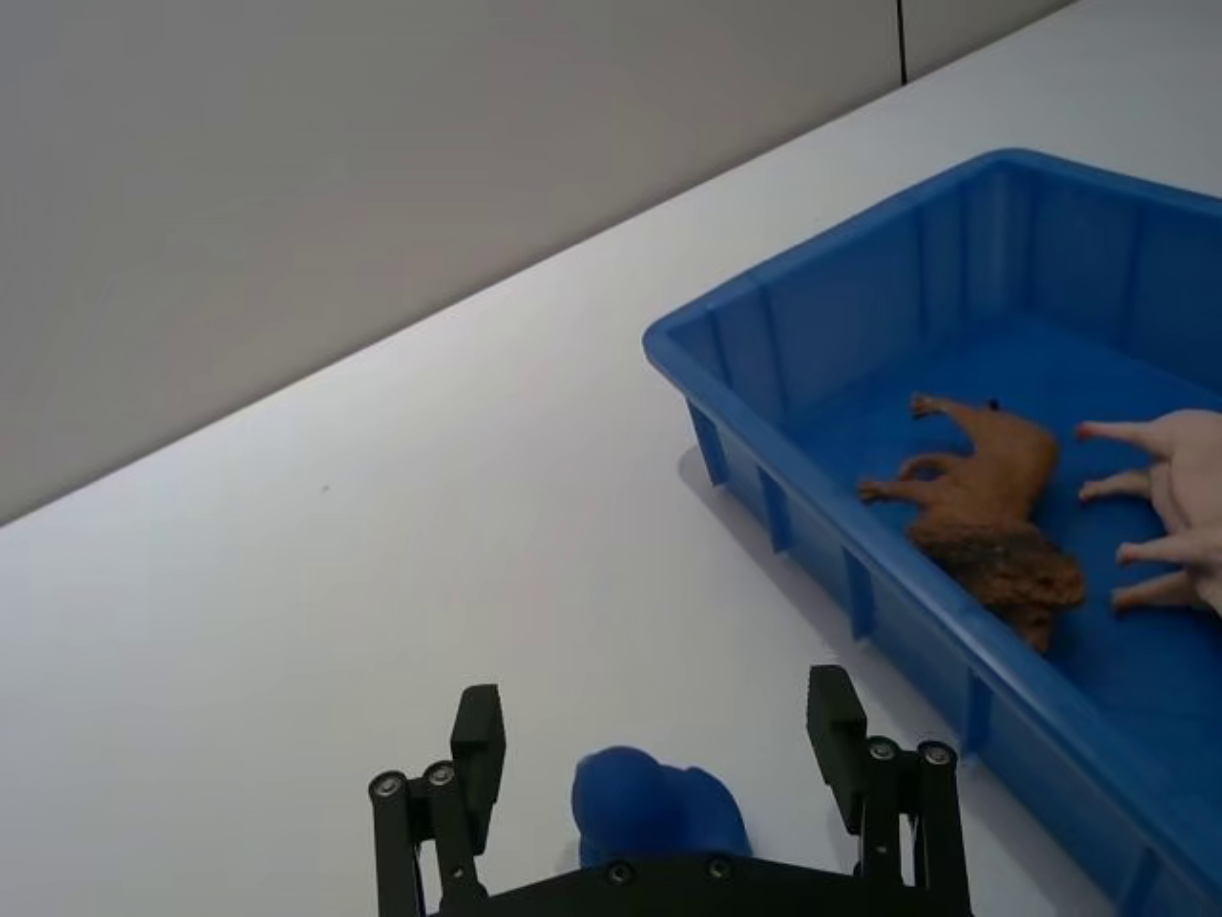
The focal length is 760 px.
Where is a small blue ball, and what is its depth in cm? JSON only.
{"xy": [659, 809], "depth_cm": 17.4}
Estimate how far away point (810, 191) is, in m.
0.479
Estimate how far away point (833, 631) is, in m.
0.243
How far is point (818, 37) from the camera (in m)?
0.531
